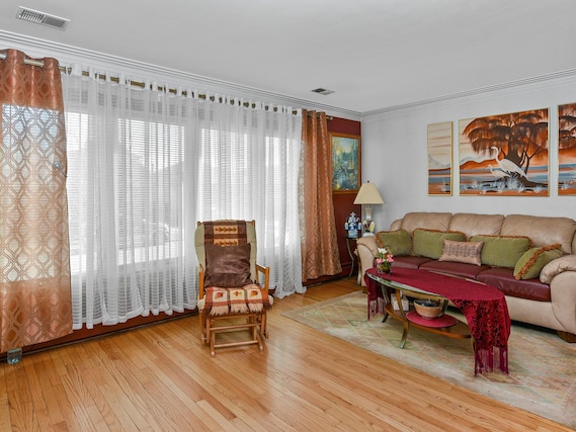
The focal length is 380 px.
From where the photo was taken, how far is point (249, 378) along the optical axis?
2.90 metres

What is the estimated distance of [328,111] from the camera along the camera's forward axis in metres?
5.88

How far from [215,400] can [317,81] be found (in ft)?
11.5

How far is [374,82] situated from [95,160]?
10.5ft

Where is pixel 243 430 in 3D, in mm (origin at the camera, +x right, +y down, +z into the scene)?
(-267, 1280, 2268)

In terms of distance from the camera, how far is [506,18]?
294cm

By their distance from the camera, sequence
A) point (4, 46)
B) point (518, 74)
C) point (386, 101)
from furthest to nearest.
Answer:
1. point (386, 101)
2. point (518, 74)
3. point (4, 46)

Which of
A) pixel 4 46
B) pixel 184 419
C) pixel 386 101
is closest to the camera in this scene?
pixel 184 419

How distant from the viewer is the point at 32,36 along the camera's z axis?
3088 millimetres

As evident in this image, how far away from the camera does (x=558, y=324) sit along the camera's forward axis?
3621mm

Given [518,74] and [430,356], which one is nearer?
[430,356]

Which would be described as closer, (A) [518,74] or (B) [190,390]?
(B) [190,390]

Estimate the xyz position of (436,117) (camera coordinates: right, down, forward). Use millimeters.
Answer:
(2137, -1413, 5557)

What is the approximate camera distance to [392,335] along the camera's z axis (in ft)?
12.2

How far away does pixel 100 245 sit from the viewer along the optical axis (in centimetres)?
357

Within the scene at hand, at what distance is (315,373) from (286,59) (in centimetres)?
287

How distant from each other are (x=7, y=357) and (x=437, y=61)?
15.6 ft

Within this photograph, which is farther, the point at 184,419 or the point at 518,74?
the point at 518,74

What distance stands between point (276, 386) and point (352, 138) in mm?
4457

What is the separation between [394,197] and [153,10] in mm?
4473

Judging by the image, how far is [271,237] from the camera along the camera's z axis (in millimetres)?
4984

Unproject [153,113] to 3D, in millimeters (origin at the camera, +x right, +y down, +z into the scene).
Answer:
(-1396, -1059, 3908)

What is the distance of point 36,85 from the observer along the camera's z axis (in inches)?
124
